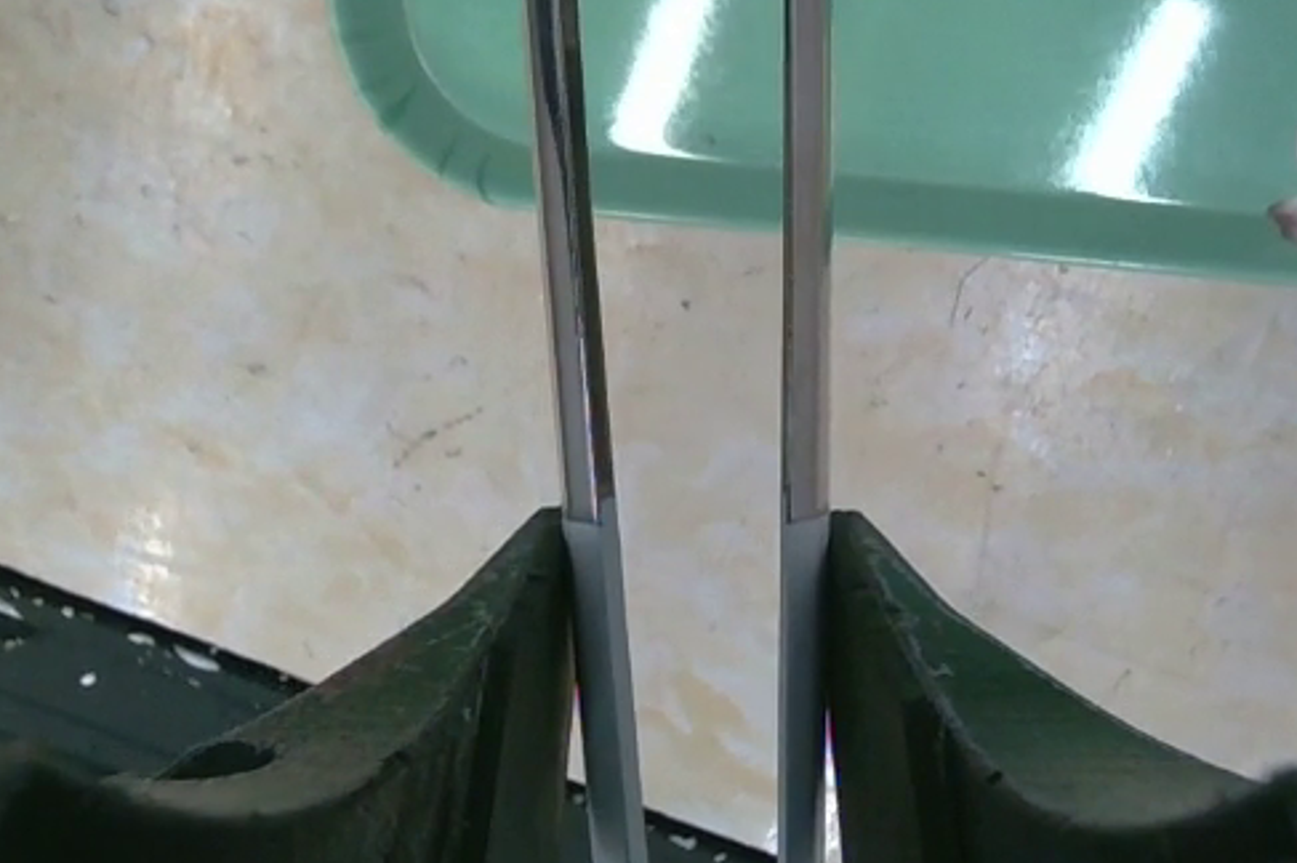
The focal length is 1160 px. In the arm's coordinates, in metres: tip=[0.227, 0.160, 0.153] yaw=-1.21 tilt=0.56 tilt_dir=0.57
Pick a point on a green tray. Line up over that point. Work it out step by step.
Green tray: pixel (1194, 6)
Going straight down, the gripper lands at: (789, 270)
Gap right in the picture ≈ 0.086 m
Gap up in the picture ≈ 0.063 m
Picture right, in the arm's axes = (cos(yaw), sin(yaw)) = (cos(-1.21), sin(-1.21)) = (0.353, -0.936)
Picture up, in the arm's axes = (-sin(yaw), cos(yaw)) = (0.936, 0.353)
Move = gap right × picture right + gap up × picture up = 0.086 × (0.353, -0.936) + 0.063 × (0.936, 0.353) = (0.089, -0.058) m
Goal = tip + move = (0.227, 0.160) + (0.089, -0.058) = (0.316, 0.102) m
Distance to move = √(0.089² + (-0.058)²) = 0.106 m
Lined up to begin with (within 0.02 m)? 0.106 ≥ 0.02, so no
